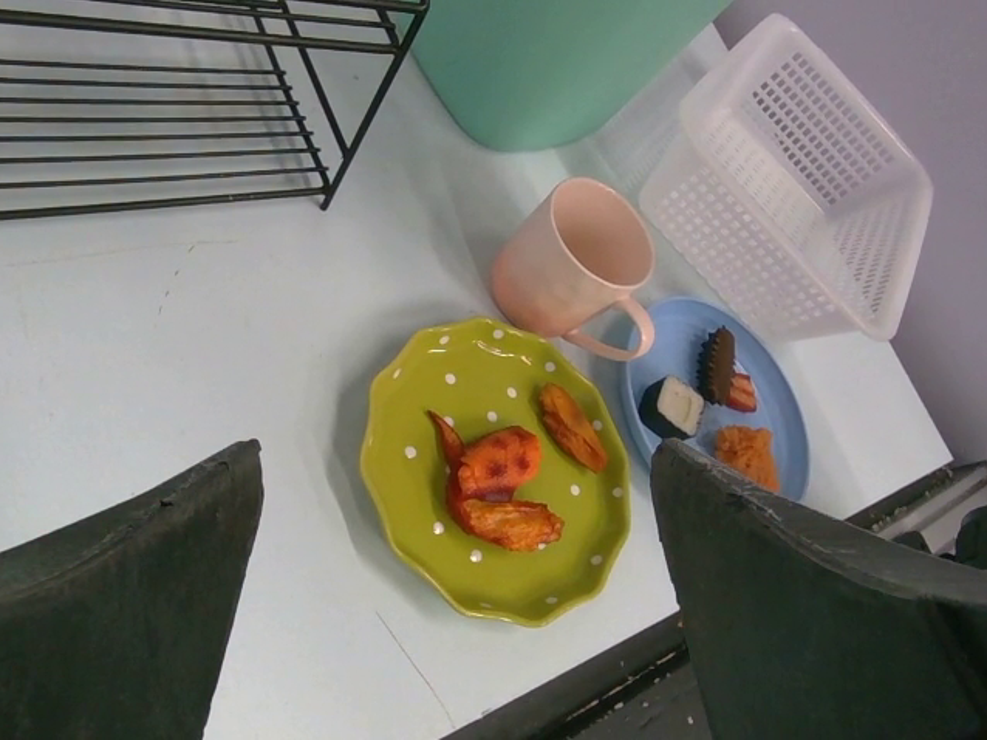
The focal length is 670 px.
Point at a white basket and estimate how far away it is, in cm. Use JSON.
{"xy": [788, 189], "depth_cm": 78.4}
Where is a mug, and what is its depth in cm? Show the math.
Pixel: (596, 236)
Endpoints: (562, 336), (612, 191)
Size in pixels = sqrt((612 - 562)^2 + (336 - 191)^2) = 153 px
Real size ≈ 10.9 cm
Distance from the camera = focal length * real size / size in pixels = 670 * 10.9 / 153 = 47.7 cm
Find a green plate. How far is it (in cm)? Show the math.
Pixel: (474, 367)
Endpoints: (386, 368), (608, 572)
Size in pixels = sqrt((608 - 386)^2 + (572 - 368)^2) = 301 px
Real size ≈ 19.1 cm
Distance from the camera = focal length * real size / size in pixels = 670 * 19.1 / 301 = 42.5 cm
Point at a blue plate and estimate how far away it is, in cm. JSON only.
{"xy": [687, 318], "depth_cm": 57.3}
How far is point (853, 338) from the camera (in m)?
0.731
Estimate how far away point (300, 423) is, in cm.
38.6
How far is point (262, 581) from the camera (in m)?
0.343
